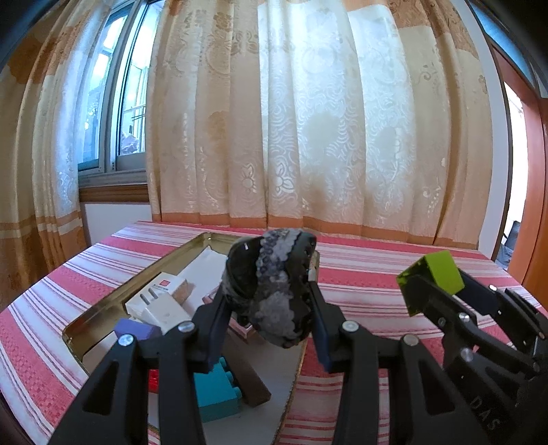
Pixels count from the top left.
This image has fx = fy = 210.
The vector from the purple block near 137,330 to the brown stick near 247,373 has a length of 10 cm.
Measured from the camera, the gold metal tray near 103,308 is 16 cm away.
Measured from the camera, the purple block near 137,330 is 14 cm away.
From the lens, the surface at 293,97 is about 40 cm away.
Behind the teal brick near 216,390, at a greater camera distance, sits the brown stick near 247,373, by 2 cm.
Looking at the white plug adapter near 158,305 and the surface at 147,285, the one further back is the surface at 147,285.
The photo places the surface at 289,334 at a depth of 8 cm.
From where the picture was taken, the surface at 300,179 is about 48 cm away.
